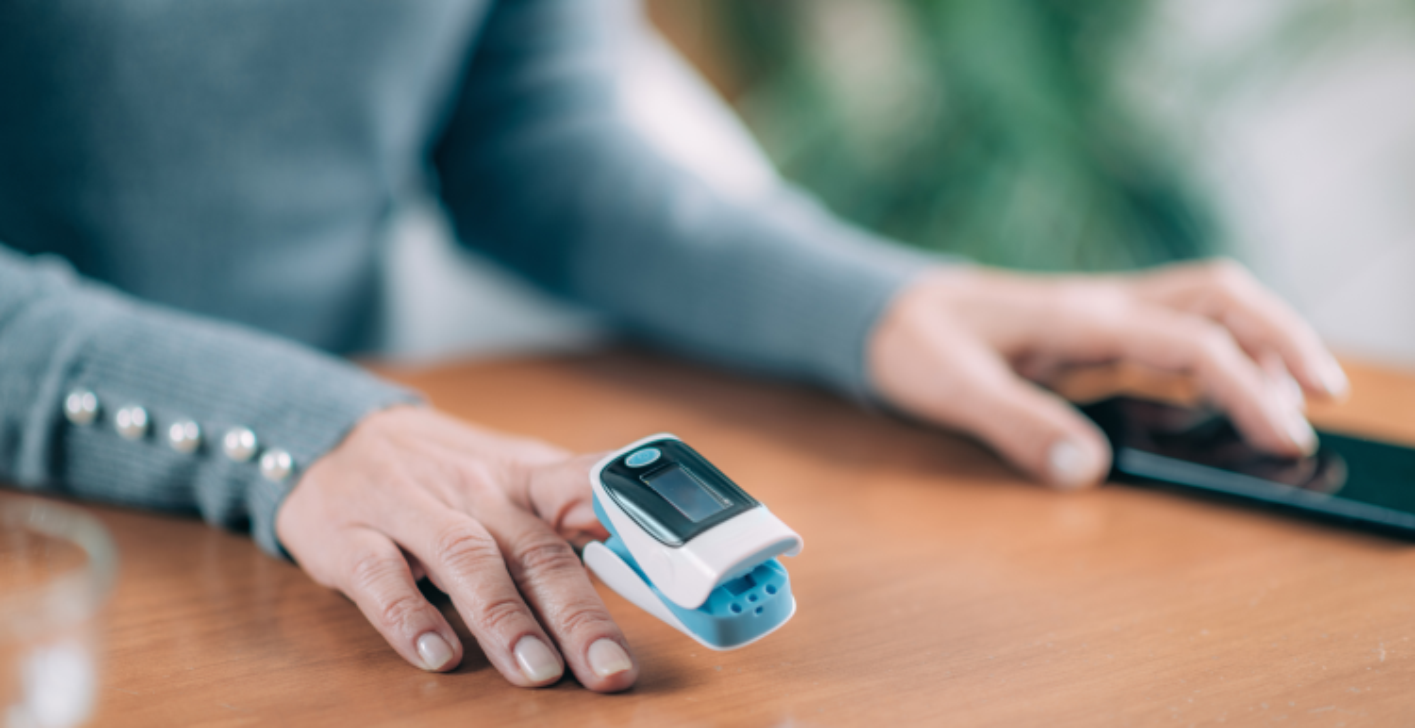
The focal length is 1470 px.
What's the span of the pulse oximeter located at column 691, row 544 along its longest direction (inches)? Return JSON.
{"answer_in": 2.4}

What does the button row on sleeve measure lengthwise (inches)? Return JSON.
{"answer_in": 2.8}

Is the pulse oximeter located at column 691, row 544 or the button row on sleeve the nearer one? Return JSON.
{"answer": "pulse oximeter"}

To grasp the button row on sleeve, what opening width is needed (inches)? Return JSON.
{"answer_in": 0.4}

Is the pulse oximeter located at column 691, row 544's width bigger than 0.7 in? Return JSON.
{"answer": true}

